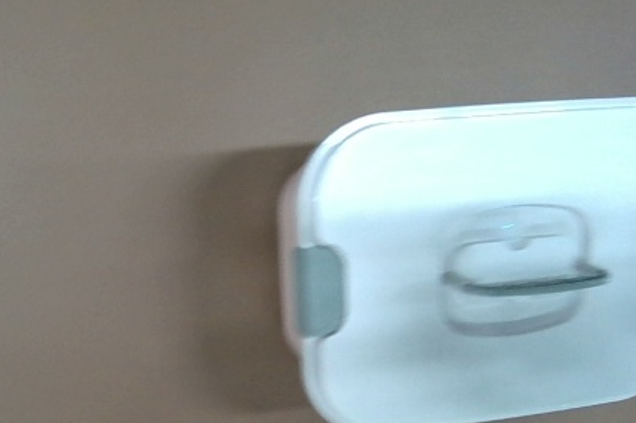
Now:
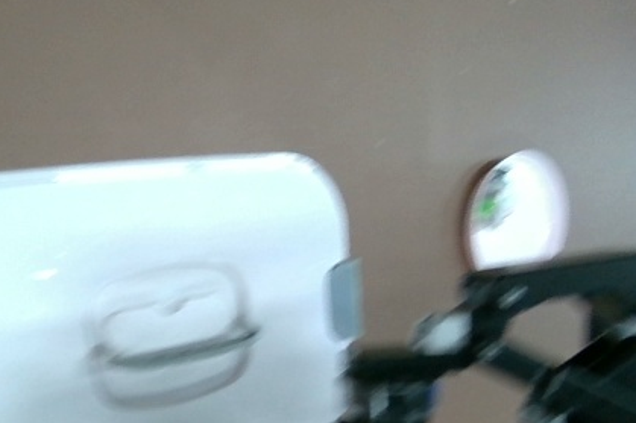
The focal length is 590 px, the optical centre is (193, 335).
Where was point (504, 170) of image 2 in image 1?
out of view
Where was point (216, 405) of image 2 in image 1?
[545, 342]
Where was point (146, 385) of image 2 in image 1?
[485, 314]
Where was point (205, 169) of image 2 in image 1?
[571, 111]
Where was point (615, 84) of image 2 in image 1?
out of view
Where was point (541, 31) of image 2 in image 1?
out of view
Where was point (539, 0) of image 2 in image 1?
out of view
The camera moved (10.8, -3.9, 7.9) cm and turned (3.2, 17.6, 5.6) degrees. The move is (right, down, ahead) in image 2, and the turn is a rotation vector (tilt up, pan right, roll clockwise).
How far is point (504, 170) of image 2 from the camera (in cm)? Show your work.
In image 1: out of view, so can't triangulate
Depth ~ 75.6 cm
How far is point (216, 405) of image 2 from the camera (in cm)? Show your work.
In image 1: (545, 342)
Lens distortion: small
Without the rotation = (545, 342) rotated by (-3.2, -17.6, -5.6) degrees = (333, 350)
Shift in x = 333 - 216 = 117 px
Pixels from centre = 333 - 193 = 140 px
Depth = (focal length * move right - pixels from centre * move ahead) / shift = (590 * 10.8 - 140 * 7.9) / 117 = (6372 - 1106) / 117 = 5266 / 117 = 45.0 cm
